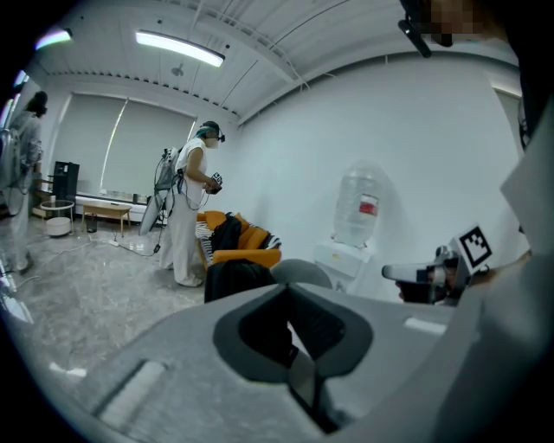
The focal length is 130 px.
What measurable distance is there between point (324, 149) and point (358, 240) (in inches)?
35.09

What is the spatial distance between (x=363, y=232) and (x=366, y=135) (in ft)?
2.572

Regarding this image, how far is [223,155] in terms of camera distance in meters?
2.753

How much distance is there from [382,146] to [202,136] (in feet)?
5.217

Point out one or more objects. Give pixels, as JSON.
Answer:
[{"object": "bag", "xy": [235, 279]}]

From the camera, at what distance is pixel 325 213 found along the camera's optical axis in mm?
1050

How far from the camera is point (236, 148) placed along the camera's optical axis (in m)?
2.715

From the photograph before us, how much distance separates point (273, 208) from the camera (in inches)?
60.61

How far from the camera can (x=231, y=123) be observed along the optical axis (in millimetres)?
2625

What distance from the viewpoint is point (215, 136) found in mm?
1142

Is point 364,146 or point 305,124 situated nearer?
point 364,146

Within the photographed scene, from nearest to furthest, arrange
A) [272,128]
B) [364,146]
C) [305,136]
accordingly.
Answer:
1. [364,146]
2. [305,136]
3. [272,128]

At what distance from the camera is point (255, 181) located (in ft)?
6.246

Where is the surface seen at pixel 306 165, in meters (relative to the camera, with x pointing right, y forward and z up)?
(0.258, 1.250, 0.548)

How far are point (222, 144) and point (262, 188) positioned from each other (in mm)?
1990

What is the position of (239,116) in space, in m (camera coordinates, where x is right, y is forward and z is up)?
(-1.025, 2.637, 2.546)

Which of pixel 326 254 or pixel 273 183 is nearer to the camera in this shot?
pixel 326 254

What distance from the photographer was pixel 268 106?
6.662 feet
